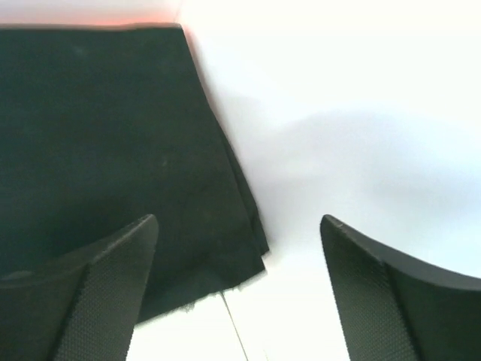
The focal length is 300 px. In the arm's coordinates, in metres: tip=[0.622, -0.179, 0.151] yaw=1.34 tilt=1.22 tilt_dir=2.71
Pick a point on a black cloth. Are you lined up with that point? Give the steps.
Black cloth: at (113, 138)
Going straight down, the gripper lands at: (175, 241)
Offset right in the picture ~ -0.057 m
Offset up in the picture ~ 0.077 m
Picture right, in the arm's axes = (cos(yaw), sin(yaw)) = (cos(1.34), sin(1.34)) = (0.229, 0.973)
Picture up, in the arm's axes = (-sin(yaw), cos(yaw)) = (-0.973, 0.229)
Move = offset right * picture right + offset up * picture up = -0.057 * (0.229, 0.973) + 0.077 * (-0.973, 0.229) = (-0.088, -0.038) m
Goal = tip + move = (0.622, -0.179) + (-0.088, -0.038) = (0.534, -0.217) m
Length of the move = sqrt((-0.088)**2 + (-0.038)**2) = 0.096 m
Lined up (within 0.02 m)? 0.096 >= 0.02, so no
